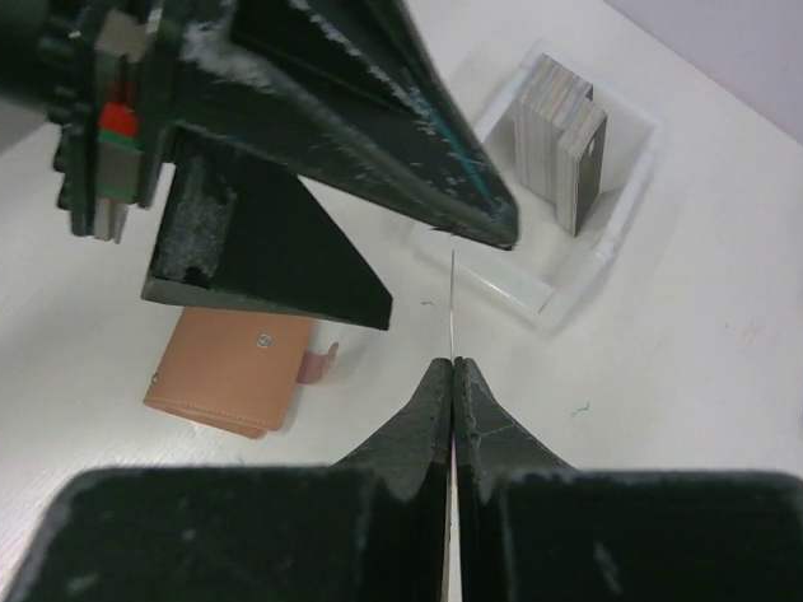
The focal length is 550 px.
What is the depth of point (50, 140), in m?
0.37
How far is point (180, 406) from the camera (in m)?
0.32
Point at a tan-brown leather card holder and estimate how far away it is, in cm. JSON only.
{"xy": [223, 385], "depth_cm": 32.9}
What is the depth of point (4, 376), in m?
0.32
